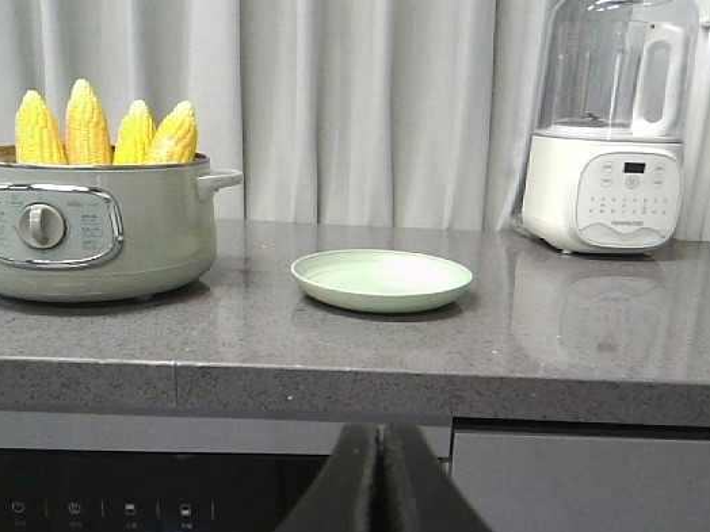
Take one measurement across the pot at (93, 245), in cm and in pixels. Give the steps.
Real size ≈ 12.4 cm
Edges: (91, 301), (96, 167)
Size in the image = √((96 - 91)² + (301 - 167)²) = 134 px
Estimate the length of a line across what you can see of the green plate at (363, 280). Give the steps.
Real size ≈ 18.0 cm
Edges: (298, 280), (470, 280)
Size in the image = 470 - 298 = 172 px
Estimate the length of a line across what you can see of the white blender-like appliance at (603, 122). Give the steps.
Real size ≈ 22.1 cm
Edges: (537, 116), (682, 131)
Size in the image = √((682 - 537)² + (131 - 116)²) = 146 px
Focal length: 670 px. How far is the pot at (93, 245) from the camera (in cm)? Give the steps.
Distance = focal length · real size / size in the image = 670 · 12.4 / 134 = 62.0 cm
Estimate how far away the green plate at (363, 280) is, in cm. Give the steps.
Distance = focal length · real size / size in the image = 670 · 18.0 / 172 = 70.1 cm
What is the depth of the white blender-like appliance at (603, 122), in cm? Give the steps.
Distance = focal length · real size / size in the image = 670 · 22.1 / 146 = 101.4 cm
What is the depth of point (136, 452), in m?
0.57
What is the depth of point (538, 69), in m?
1.07
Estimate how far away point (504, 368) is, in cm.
55.9
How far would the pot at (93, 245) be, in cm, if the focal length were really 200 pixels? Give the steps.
Distance = focal length · real size / size in the image = 200 · 12.4 / 134 = 18.5 cm
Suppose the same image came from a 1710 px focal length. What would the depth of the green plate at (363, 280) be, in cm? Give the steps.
Distance = focal length · real size / size in the image = 1710 · 18.0 / 172 = 179.0 cm
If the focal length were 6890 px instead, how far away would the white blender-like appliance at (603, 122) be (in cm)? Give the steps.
Distance = focal length · real size / size in the image = 6890 · 22.1 / 146 = 1042.9 cm
